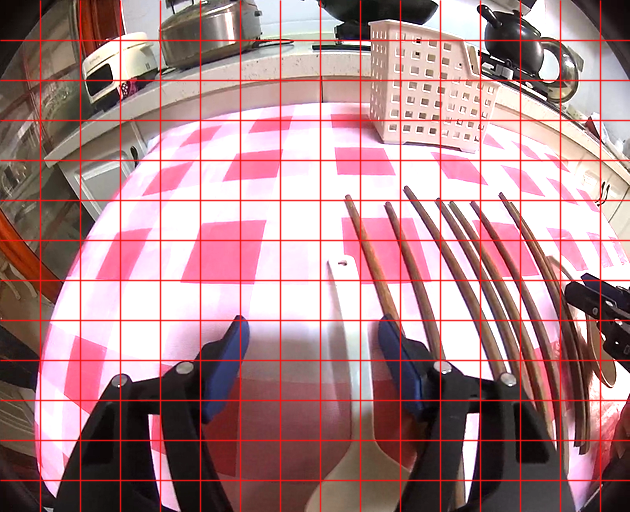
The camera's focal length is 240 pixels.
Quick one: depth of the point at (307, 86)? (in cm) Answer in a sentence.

By my estimate, the point at (307, 86) is 31.8 centimetres from the camera.

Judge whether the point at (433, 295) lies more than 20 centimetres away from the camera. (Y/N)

N.

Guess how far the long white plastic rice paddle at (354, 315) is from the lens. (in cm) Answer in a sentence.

The distance between the camera and the long white plastic rice paddle at (354, 315) comes out to 12.7 centimetres.

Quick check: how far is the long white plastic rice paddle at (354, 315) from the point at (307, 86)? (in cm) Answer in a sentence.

The direct distance between the long white plastic rice paddle at (354, 315) and the point at (307, 86) works out to 36.3 centimetres.

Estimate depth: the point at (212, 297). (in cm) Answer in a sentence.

Along the camera's viewing axis, the point at (212, 297) is 14.3 centimetres out.

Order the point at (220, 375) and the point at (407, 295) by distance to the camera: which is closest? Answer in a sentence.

Of the point at (220, 375) and the point at (407, 295), the shallower in depth is the point at (220, 375).

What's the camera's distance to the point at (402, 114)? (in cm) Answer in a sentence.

The distance between the camera and the point at (402, 114) comes out to 21.7 centimetres.

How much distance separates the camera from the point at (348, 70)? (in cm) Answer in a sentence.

Seen from the camera, the point at (348, 70) lies at a depth of 27.9 centimetres.

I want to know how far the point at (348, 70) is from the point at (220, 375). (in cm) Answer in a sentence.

In the real scene, the point at (348, 70) and the point at (220, 375) are separated by 39.1 centimetres, point to point.

